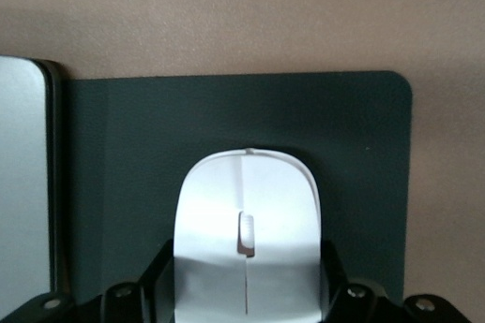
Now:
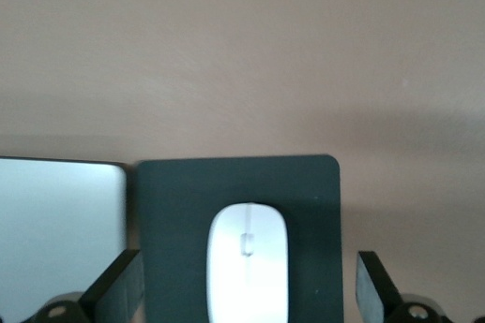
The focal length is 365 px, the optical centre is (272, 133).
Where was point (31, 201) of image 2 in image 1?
out of view
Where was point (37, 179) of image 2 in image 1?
out of view
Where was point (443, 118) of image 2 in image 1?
out of view
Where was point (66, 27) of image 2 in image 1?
out of view
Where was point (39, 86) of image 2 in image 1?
out of view
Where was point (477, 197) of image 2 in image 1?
out of view
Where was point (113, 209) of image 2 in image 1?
[41, 139]
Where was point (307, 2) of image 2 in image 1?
out of view
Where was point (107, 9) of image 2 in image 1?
out of view
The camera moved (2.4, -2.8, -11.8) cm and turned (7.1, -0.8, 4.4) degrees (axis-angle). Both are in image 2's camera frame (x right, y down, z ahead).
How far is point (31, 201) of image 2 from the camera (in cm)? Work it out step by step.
Match in image 1: out of view, so can't triangulate
Depth ≈ 27.7 cm
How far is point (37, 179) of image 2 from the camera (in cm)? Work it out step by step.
Match in image 1: out of view, so can't triangulate
Depth ≈ 27.5 cm
